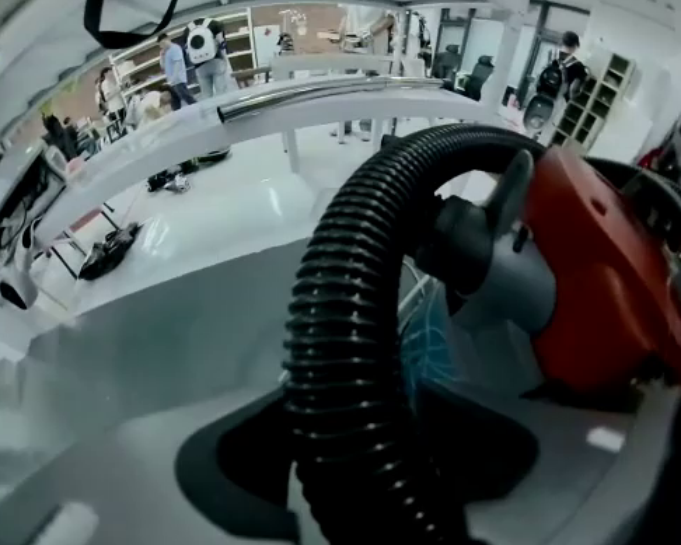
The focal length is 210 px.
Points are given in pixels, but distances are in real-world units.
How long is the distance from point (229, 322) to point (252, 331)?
0.232ft

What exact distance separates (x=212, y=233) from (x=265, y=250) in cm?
40.9

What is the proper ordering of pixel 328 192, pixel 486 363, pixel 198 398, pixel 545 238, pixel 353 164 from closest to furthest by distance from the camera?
pixel 545 238 < pixel 486 363 < pixel 198 398 < pixel 328 192 < pixel 353 164

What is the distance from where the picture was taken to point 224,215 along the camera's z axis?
36.48 inches

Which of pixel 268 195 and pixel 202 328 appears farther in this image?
pixel 268 195

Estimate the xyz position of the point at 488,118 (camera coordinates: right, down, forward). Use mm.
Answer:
(469, -507, 501)

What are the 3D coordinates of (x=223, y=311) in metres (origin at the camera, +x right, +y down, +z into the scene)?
(-0.299, 0.099, 0.501)

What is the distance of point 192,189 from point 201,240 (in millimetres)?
767

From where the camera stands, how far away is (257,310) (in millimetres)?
501

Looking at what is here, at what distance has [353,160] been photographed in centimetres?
122.6

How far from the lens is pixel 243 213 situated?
91.6cm

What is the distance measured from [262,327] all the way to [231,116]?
0.449 meters

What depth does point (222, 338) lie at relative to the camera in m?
0.461

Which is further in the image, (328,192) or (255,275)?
(328,192)

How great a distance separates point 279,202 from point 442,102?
0.758m

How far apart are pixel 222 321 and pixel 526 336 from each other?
0.569m

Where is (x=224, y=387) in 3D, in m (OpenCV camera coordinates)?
(-0.255, 0.248, 0.398)

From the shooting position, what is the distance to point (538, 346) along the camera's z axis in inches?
3.59

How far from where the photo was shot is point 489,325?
0.385 feet

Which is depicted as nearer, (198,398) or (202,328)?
(198,398)

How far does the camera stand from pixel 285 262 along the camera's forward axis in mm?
582

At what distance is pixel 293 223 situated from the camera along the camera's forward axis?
2.724ft

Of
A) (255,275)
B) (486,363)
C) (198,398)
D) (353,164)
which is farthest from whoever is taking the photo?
(353,164)
